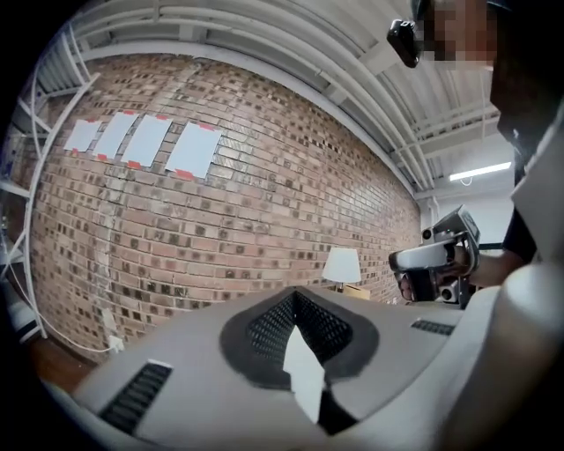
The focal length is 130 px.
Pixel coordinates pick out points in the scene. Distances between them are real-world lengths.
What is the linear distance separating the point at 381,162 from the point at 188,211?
6.953 feet

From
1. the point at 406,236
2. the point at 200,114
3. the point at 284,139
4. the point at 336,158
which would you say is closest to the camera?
the point at 200,114

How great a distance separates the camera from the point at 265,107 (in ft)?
2.44

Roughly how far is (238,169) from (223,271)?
0.52 metres

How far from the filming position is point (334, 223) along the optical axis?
3.117ft

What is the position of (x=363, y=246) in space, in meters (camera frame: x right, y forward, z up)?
(0.666, 1.124, -0.231)

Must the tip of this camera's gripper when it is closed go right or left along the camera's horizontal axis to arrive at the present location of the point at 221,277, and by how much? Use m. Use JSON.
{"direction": "left", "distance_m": 0.340}

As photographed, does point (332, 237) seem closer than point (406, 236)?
Yes

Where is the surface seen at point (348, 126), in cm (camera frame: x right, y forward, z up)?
(62.7, 120.4, 103.8)

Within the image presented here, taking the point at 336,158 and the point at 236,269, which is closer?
the point at 236,269

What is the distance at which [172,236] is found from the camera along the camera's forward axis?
47.4 centimetres

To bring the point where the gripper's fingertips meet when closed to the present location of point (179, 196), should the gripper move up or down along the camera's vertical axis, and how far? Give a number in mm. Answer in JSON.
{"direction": "up", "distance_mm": 165}

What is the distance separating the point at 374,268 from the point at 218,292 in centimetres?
138.6

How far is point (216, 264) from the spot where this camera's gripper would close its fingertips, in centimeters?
59.6

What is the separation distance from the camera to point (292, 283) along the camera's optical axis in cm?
74.6

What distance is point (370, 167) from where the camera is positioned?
1333mm

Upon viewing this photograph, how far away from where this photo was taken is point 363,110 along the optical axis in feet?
3.36

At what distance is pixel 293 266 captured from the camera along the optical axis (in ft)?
2.50

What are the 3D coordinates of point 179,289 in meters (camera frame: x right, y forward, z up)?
(-0.510, 0.461, -0.312)

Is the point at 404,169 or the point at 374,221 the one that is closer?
the point at 374,221

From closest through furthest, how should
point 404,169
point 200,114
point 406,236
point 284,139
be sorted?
point 200,114
point 284,139
point 406,236
point 404,169

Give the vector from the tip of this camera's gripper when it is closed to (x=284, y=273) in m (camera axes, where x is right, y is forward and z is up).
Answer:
(-0.047, 0.617, -0.246)

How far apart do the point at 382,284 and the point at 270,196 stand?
5.197 ft

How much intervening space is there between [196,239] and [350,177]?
1.21 metres

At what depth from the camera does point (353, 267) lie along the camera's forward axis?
0.63m

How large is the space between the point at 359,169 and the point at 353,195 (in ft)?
1.13

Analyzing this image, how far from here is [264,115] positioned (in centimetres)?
73.8
